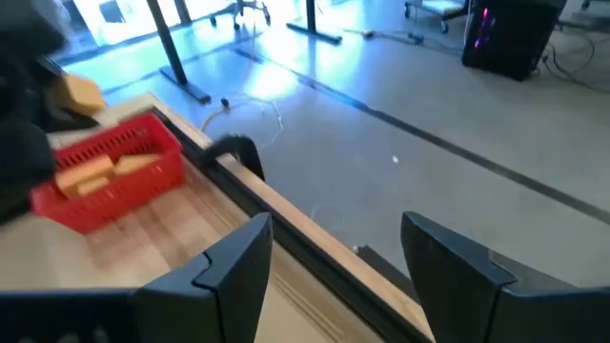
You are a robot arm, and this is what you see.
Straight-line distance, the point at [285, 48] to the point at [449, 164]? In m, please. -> about 1.93 m
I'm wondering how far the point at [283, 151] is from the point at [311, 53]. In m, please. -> about 1.38 m
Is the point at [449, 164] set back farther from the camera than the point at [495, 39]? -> no
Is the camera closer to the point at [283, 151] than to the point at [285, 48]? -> yes
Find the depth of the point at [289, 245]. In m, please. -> about 0.31 m
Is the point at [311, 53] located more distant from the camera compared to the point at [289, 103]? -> yes
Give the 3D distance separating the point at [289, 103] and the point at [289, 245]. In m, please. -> about 1.94 m
